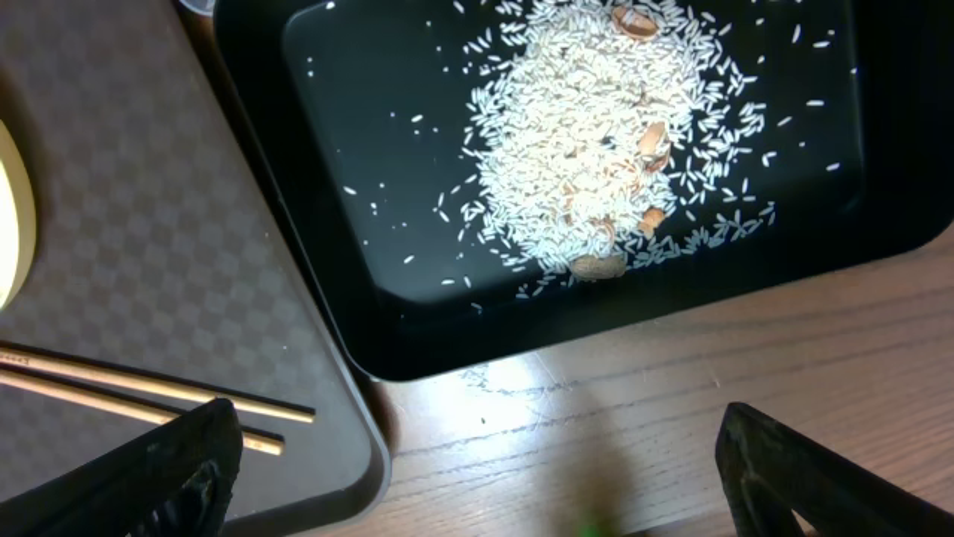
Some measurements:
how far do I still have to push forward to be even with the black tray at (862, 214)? About 15.5 centimetres, forward only.
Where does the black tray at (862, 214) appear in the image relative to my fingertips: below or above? In the image, the black tray at (862, 214) is above the fingertips.
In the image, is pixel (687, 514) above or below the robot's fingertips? Pixel (687, 514) appears below the robot's fingertips in the image.
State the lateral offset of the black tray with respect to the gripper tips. Looks like 19.1 centimetres to the right.
